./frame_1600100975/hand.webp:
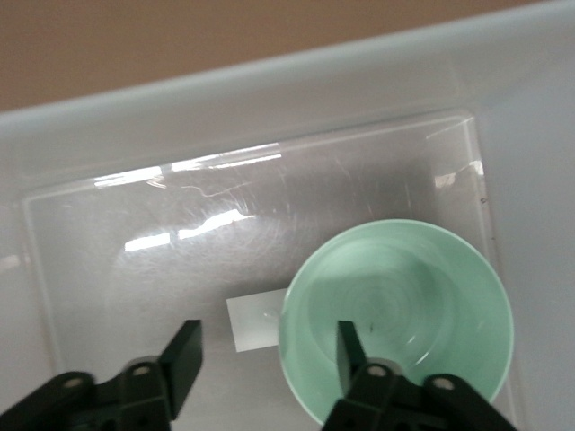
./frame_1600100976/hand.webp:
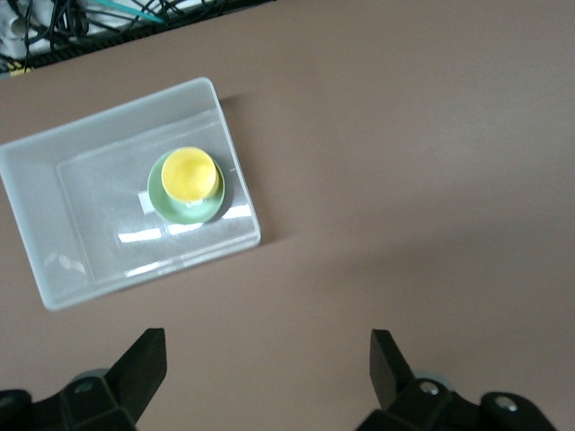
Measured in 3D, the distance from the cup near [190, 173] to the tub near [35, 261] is 25.6 cm.
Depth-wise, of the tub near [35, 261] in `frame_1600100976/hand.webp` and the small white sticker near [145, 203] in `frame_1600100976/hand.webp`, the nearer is the tub.
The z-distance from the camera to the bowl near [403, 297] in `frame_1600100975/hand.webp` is 22.3 cm.
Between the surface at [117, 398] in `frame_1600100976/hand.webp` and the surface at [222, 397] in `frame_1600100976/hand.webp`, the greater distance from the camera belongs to the surface at [222, 397] in `frame_1600100976/hand.webp`.
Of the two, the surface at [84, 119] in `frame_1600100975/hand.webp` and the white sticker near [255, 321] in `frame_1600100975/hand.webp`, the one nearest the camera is the surface at [84, 119] in `frame_1600100975/hand.webp`.
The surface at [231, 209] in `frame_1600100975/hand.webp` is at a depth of 22.4 cm.
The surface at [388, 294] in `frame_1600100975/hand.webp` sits 22.3 cm from the camera.
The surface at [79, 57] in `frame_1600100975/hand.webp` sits 22.4 cm from the camera.
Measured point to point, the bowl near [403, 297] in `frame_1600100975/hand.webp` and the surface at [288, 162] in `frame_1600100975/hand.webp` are 11.3 cm apart.
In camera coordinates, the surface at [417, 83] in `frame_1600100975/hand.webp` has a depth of 16.3 cm.
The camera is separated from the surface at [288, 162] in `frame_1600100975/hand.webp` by 22.2 cm.
